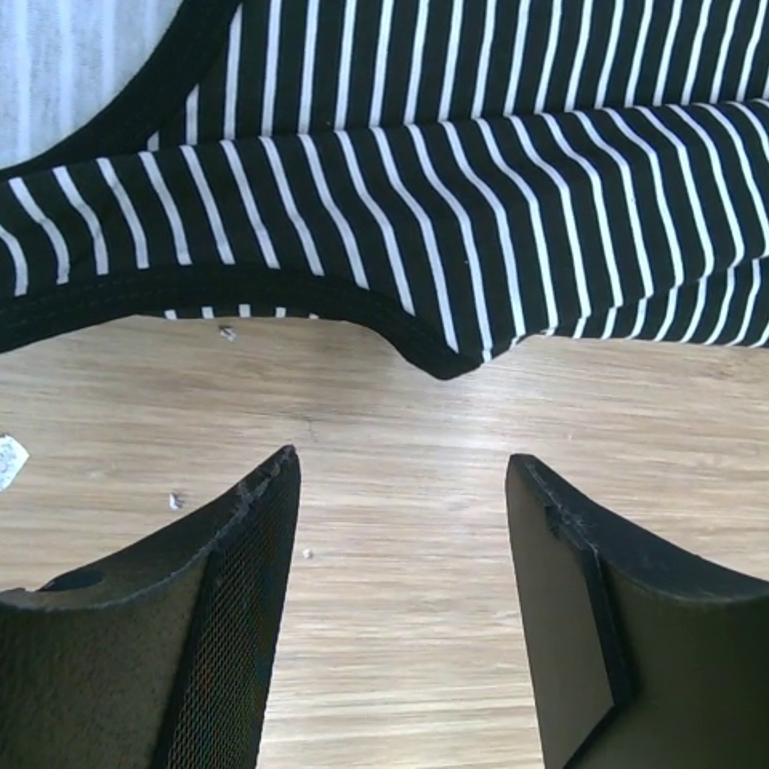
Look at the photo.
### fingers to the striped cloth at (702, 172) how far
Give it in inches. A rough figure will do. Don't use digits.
Five inches.

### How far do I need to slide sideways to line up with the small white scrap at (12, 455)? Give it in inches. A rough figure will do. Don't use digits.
Four inches left.

